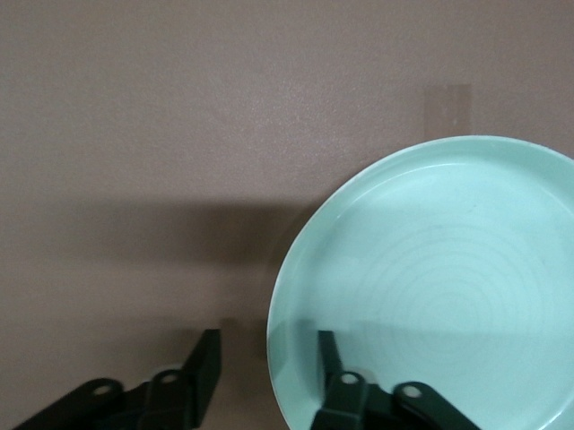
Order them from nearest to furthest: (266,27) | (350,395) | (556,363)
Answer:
(350,395)
(266,27)
(556,363)

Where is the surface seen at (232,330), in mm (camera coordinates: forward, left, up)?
(171, 28, -55)

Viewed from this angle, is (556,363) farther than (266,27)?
Yes

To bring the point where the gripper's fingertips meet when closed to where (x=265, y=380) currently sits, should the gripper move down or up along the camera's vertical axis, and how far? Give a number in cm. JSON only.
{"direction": "down", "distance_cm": 1.9}

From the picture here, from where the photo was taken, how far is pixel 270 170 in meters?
0.163

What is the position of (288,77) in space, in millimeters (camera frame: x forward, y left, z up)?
(159, 1, 65)

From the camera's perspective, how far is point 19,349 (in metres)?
0.167

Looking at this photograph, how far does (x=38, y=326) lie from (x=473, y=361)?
0.217m

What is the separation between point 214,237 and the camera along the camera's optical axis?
0.545 ft

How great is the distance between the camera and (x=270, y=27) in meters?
0.156

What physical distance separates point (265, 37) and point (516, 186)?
137 mm

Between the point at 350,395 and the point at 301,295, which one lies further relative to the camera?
the point at 301,295

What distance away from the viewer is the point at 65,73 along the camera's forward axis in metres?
0.155

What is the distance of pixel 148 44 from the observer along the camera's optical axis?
15.5 cm

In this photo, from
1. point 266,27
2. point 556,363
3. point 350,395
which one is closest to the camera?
point 350,395

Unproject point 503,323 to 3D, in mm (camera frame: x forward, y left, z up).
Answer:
(175, -108, -53)

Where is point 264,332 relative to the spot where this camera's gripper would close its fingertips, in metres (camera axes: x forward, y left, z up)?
(0.008, 0.002, 0.006)

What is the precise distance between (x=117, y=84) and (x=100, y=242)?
73 millimetres

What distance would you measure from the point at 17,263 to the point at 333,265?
150 mm

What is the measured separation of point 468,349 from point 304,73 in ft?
0.520

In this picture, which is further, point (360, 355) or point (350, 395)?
point (360, 355)

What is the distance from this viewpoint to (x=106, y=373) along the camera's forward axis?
0.170 m

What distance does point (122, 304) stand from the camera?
6.57 inches

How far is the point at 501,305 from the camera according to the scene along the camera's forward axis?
0.174 metres

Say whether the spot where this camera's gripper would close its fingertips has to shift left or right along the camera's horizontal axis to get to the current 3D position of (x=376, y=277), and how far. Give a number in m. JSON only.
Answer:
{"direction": "right", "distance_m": 0.052}

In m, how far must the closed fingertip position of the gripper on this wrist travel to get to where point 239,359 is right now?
0.019
